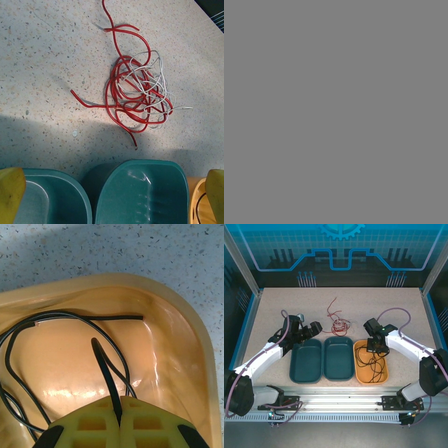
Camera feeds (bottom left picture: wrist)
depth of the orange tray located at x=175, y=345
approximately 5 inches
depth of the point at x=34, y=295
approximately 3 inches
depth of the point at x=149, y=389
approximately 6 inches
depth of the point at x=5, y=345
approximately 6 inches
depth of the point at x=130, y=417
approximately 3 inches
